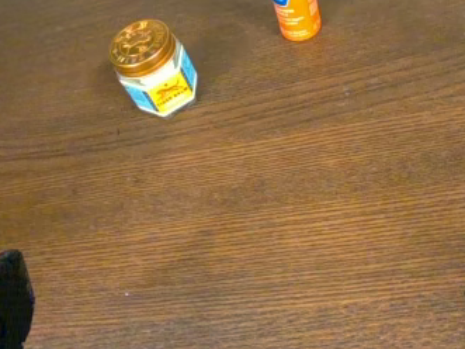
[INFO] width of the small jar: 1.6 inches
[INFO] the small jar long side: 2.4 inches
